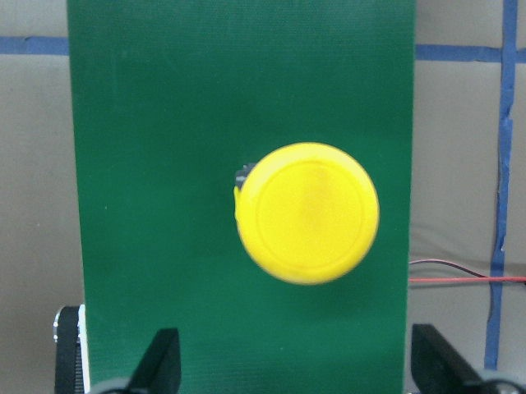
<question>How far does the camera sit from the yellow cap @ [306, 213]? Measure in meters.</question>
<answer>About 0.135 m.</answer>
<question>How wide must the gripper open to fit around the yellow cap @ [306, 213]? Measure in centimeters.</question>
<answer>Something like 5.2 cm.</answer>
